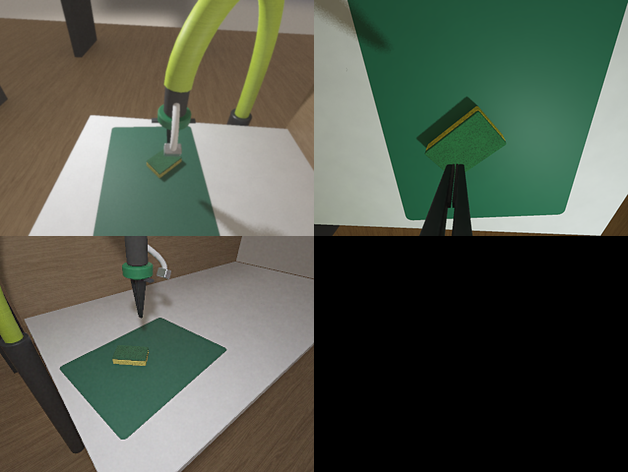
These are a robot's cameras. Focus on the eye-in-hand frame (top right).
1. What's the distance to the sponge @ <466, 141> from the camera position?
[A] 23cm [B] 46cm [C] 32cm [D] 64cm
A
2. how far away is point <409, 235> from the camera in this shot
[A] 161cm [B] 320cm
A
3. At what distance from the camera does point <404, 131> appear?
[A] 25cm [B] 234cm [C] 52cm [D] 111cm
A
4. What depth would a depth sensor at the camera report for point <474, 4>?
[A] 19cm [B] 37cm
A
